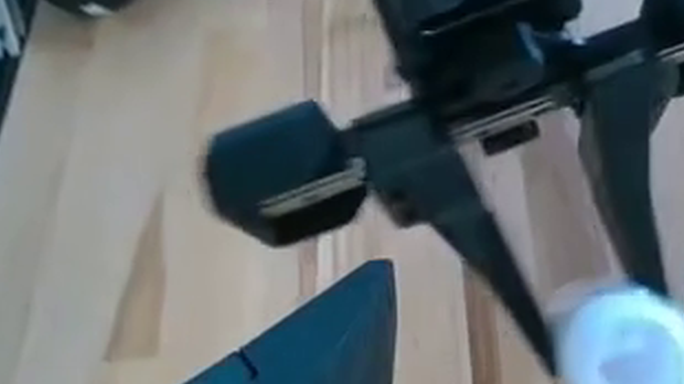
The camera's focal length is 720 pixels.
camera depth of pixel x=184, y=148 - 0.513 m
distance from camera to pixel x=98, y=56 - 0.570 m
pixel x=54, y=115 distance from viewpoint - 0.550 m
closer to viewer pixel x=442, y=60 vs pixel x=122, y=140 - pixel x=442, y=60
